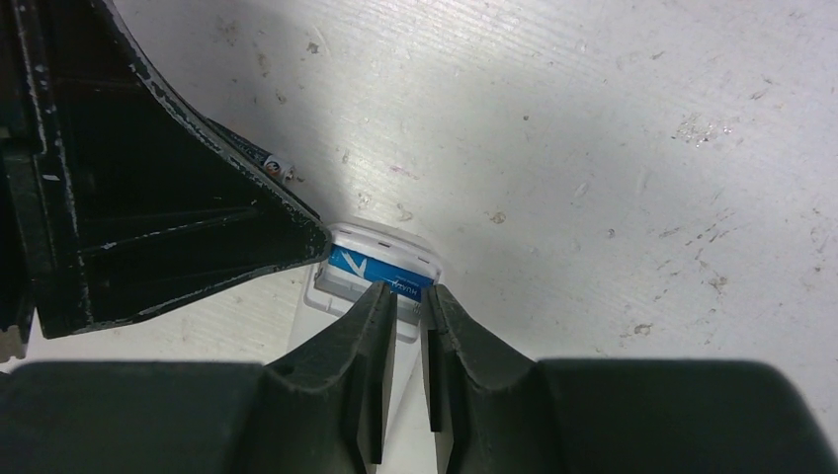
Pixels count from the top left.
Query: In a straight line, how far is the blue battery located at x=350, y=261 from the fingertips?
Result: 3.2 cm.
